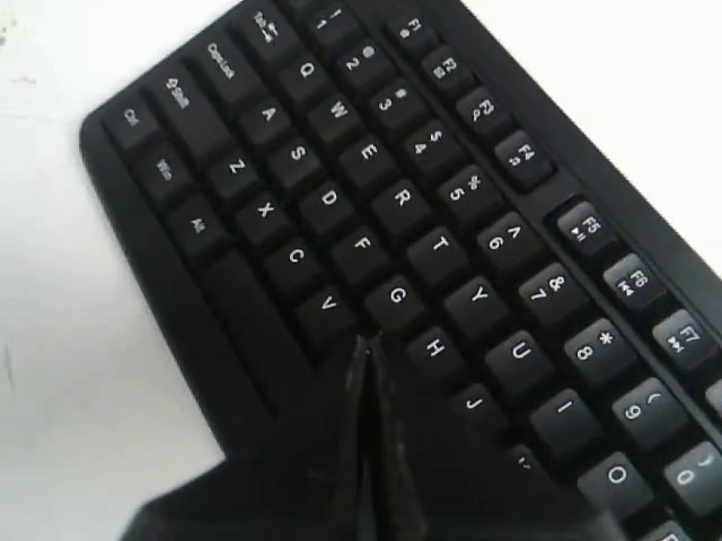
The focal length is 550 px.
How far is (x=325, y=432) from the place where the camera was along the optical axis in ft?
0.249

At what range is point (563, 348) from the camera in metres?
0.154

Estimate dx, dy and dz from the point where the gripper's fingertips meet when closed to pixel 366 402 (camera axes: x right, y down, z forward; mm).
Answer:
(-1, -7, -24)

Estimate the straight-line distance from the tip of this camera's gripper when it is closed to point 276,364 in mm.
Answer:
55

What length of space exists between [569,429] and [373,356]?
76 millimetres

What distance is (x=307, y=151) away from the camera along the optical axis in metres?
0.181

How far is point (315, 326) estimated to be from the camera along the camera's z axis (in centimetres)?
16.8

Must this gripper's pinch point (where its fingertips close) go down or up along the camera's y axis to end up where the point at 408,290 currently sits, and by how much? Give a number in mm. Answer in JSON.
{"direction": "up", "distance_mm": 21}

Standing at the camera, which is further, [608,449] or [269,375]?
[269,375]

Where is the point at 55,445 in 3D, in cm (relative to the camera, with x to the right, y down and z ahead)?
(-10.3, 6.7, 19.0)

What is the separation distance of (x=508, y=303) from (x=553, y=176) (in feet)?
0.136

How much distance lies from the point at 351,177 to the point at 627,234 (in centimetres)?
8.3

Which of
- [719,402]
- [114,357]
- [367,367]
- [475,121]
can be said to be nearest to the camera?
[367,367]

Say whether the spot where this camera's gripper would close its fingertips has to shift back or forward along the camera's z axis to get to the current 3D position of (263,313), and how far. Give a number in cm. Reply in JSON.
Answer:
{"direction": "forward", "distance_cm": 5.2}

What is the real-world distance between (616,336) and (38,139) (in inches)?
8.49

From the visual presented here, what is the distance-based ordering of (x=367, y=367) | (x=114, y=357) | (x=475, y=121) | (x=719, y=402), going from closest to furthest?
(x=367, y=367)
(x=719, y=402)
(x=475, y=121)
(x=114, y=357)

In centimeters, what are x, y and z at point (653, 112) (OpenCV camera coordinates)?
(9.4, -4.4, 17.9)

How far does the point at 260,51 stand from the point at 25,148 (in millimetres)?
103

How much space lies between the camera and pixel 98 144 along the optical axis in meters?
0.200

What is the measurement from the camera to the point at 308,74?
0.188 meters

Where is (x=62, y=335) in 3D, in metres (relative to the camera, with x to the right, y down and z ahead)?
(-0.105, 0.031, 0.198)

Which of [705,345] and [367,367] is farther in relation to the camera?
[705,345]

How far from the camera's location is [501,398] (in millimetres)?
154

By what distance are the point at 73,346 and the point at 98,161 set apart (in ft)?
0.216

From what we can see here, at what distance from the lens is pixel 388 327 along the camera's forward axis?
164mm

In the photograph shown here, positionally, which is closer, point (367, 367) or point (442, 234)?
point (367, 367)

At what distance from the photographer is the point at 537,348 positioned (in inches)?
6.09
